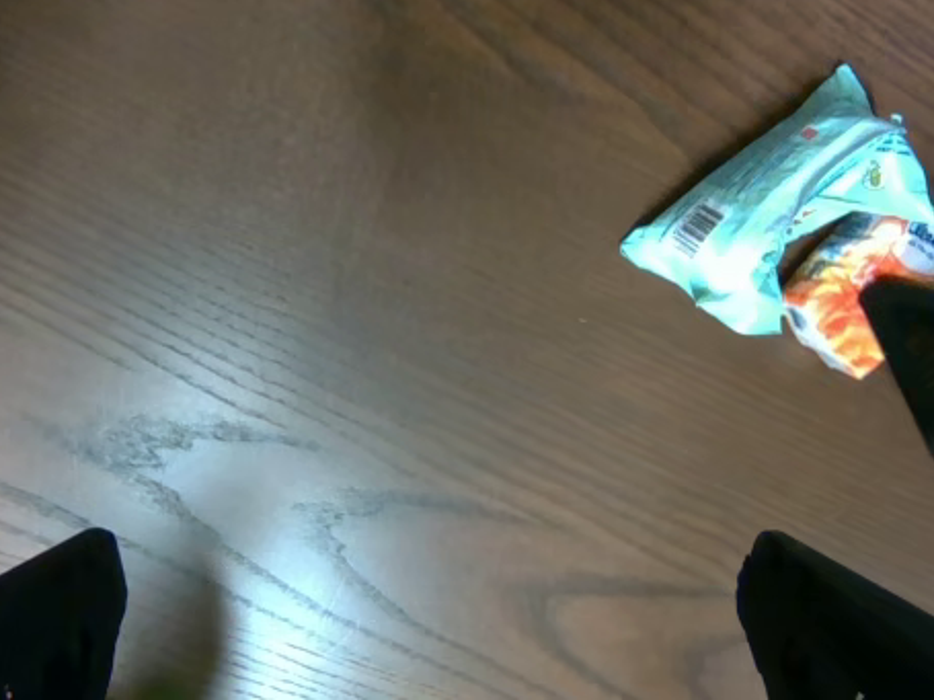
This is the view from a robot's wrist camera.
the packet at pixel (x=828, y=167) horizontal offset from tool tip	158 mm to the right
